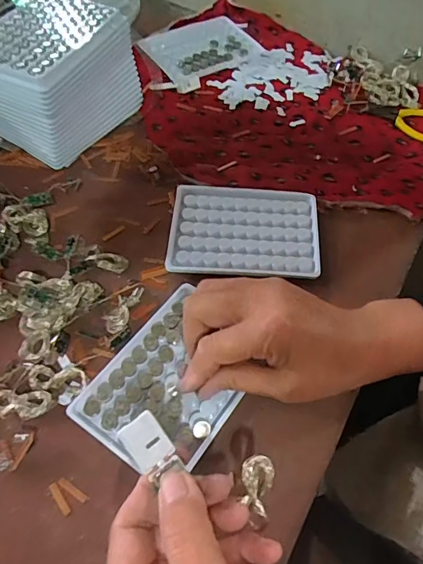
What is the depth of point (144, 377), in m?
0.31
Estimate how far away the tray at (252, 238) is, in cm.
39.2
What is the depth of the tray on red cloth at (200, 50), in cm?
53.4
